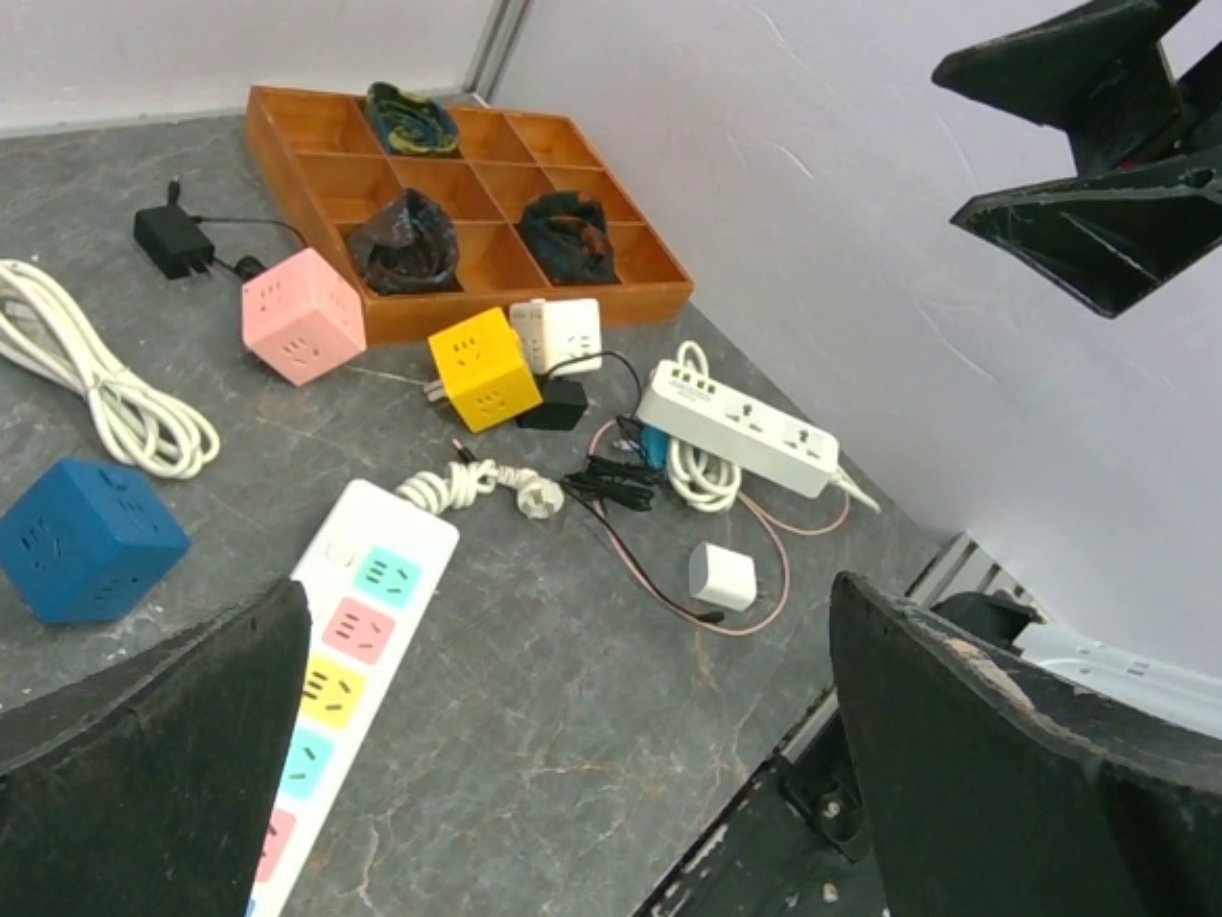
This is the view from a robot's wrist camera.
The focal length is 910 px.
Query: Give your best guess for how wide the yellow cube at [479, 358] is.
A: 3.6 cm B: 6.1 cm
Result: B
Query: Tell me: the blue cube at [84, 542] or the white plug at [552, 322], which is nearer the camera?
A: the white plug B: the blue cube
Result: B
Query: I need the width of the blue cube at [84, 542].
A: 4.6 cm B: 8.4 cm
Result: B
